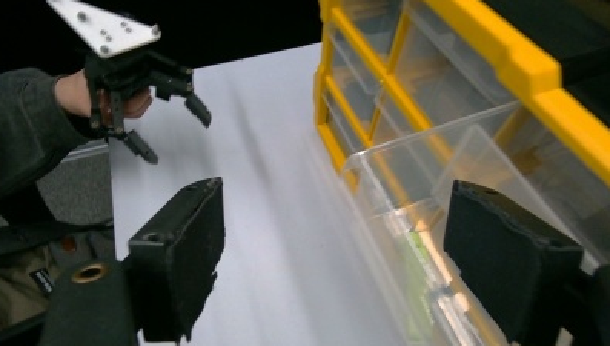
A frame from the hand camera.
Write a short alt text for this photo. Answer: Gripper view of an open clear drawer in a yellow-framed organiser
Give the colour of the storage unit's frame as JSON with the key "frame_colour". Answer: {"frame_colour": "yellow"}
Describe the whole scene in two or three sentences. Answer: A storage unit with a yellow frame and clear plastic drawers sits on a white tabletop, with one drawer pulled open to show a few items inside. Dark gripper jaws frame the view at the bottom left and right. At the upper left, a person's hand is fitted with a black mechanical device that has finger-like parts and a white plate on top.
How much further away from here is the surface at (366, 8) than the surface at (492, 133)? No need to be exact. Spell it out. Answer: Thirteen centimetres
